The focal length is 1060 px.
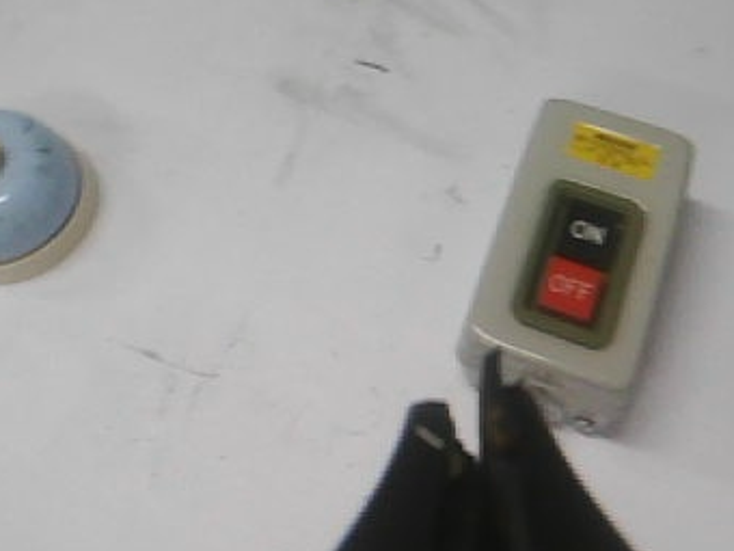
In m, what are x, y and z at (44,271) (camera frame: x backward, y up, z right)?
(-0.399, 0.002, -0.116)

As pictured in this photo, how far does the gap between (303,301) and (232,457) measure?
5.9 cm

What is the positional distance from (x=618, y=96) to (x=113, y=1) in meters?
0.21

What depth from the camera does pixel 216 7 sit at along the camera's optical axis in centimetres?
44.0

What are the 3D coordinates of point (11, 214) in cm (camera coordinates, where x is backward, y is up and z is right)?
(-37.5, 2.1, -12.0)

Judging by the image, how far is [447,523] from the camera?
87mm

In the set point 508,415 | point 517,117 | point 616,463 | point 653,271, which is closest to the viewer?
point 508,415

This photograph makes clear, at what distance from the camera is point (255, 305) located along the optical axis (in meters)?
0.39

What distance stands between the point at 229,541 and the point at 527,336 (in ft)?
0.39

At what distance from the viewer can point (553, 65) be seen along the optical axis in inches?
16.59

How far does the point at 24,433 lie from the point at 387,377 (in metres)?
0.12

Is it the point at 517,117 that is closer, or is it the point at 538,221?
the point at 538,221

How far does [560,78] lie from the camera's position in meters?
0.42

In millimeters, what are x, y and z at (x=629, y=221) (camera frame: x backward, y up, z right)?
(-336, 17, 84)

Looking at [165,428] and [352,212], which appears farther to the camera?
[352,212]

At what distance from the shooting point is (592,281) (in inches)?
12.95

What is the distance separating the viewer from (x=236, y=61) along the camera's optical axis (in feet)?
1.41

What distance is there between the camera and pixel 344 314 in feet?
1.27

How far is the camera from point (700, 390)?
0.37 m

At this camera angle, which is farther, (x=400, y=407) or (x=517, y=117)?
(x=517, y=117)

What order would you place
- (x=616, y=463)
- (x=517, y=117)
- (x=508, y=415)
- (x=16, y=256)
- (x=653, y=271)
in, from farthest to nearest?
(x=517, y=117) → (x=16, y=256) → (x=616, y=463) → (x=653, y=271) → (x=508, y=415)

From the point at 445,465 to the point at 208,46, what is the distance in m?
0.36

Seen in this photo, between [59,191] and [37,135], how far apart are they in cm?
2.2
